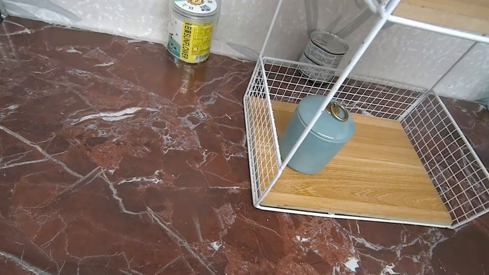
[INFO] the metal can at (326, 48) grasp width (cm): 7
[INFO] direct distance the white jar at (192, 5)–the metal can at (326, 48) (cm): 26
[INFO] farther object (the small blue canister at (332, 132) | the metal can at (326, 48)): metal can
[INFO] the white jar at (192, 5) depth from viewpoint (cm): 44
